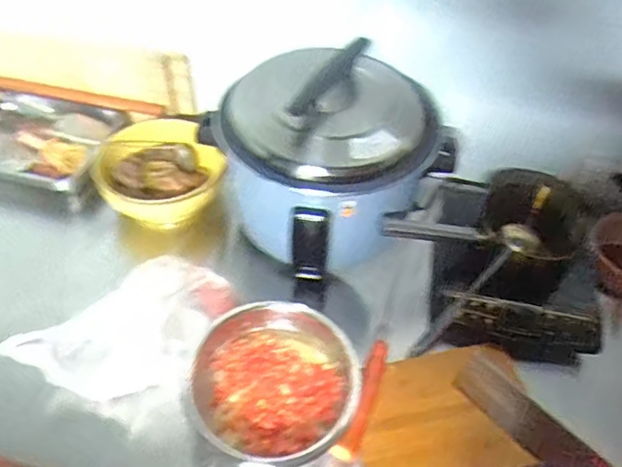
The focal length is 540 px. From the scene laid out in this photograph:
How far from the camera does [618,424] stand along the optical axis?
4.369 feet

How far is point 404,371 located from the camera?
0.814m

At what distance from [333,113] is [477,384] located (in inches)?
16.05

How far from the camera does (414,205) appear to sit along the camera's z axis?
925 millimetres

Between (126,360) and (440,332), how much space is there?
477 millimetres

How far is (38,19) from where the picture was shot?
3.713ft

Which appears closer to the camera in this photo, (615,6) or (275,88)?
(615,6)

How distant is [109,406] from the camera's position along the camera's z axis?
0.754m

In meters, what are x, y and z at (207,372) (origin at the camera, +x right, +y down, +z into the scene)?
(-0.148, 0.198, 0.766)

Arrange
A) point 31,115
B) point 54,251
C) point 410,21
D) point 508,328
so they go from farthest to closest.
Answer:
point 31,115 > point 54,251 > point 508,328 > point 410,21

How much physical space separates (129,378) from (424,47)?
26.10 inches

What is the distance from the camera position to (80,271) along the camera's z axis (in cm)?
96.4

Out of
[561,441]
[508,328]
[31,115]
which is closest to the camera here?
[561,441]

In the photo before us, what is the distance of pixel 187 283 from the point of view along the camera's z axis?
0.775 metres

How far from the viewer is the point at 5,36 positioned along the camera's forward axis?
1150 mm

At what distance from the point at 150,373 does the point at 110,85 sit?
24.52 inches

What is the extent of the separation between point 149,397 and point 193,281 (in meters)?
0.186

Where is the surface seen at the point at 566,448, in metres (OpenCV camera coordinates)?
(0.284, 0.238, 0.604)

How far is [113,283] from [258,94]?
1.475 ft

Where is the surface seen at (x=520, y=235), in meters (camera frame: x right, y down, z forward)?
(0.317, 0.004, 0.820)

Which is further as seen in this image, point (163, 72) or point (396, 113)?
point (163, 72)

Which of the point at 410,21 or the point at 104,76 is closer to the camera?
the point at 410,21

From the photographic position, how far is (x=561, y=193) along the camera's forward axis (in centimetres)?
87.9
